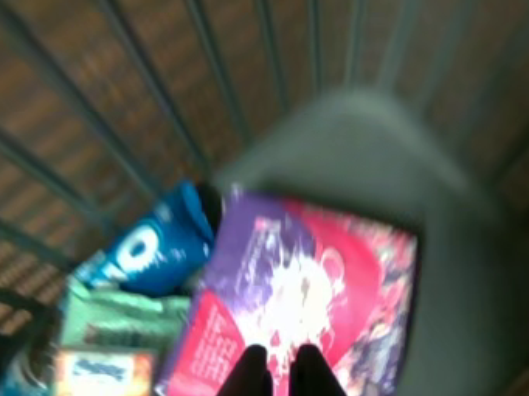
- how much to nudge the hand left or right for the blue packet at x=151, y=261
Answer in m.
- 0.081 m left
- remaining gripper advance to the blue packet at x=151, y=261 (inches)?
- 7.9 in
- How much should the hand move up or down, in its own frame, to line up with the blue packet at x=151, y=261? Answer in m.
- 0.111 m down
